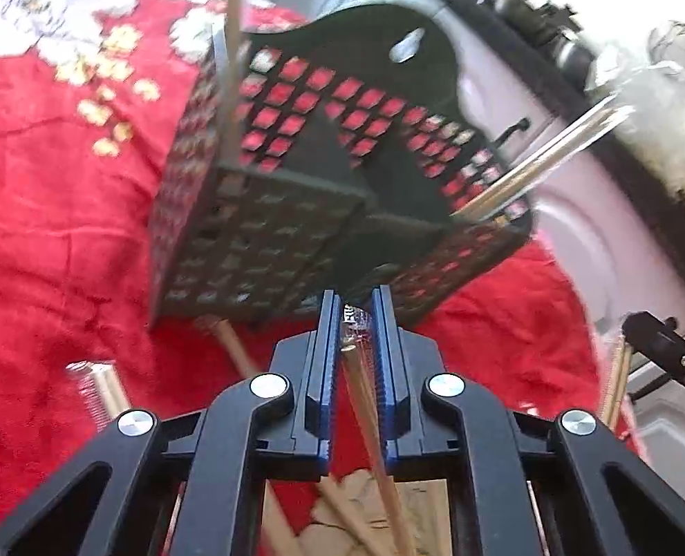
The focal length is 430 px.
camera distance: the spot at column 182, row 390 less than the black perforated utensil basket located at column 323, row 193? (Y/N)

N.

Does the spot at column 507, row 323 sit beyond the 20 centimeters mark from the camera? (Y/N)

Y.

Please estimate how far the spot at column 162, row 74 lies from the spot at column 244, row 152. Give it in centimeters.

Straight line: 14.5 centimeters.

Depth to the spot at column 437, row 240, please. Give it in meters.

Roughly 0.193 meters.

